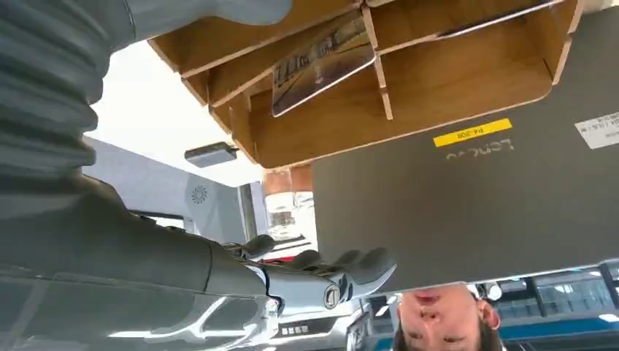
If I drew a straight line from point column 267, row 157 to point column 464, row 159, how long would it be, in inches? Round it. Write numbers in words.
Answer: Eight inches.
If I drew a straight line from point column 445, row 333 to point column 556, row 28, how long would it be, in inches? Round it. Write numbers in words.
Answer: Nineteen inches.
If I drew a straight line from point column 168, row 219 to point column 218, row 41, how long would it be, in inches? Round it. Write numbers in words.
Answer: One hundred sixty-one inches.
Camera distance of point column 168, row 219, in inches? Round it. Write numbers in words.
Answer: One hundred fifty-one inches.
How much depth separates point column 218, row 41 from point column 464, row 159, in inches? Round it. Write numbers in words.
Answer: Six inches.
